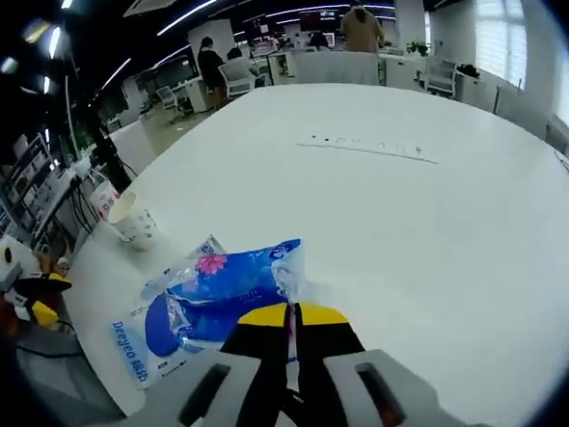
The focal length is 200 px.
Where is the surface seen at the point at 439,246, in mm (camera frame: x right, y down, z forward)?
(192, 41, 197)

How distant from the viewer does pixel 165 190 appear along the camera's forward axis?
394mm

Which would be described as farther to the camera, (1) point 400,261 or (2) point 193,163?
(2) point 193,163

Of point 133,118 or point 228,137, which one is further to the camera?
point 133,118

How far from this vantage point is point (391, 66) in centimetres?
203.5

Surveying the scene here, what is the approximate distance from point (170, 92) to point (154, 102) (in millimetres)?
952

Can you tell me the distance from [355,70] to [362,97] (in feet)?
1.270

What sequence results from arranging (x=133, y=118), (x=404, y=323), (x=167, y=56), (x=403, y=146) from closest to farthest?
(x=404, y=323) < (x=403, y=146) < (x=133, y=118) < (x=167, y=56)

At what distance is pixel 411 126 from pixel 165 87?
15.504ft

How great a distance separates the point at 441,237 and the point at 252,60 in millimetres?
3483

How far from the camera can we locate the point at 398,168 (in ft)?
1.006

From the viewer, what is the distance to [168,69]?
135.32 inches

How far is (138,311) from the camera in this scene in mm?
203

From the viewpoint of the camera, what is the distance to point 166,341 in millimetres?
167

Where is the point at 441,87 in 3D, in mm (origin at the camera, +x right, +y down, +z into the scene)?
(2220, -1792, 1812)

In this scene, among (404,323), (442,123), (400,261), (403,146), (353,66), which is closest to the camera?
(404,323)

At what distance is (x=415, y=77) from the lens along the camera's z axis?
196.7 cm

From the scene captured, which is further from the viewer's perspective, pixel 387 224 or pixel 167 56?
pixel 167 56

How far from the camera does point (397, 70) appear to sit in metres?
2.033

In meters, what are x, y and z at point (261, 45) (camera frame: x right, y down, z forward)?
(-0.392, -2.838, 2.570)

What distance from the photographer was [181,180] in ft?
1.321

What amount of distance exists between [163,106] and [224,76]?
224.7 cm

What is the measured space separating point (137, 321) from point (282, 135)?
18.12 inches
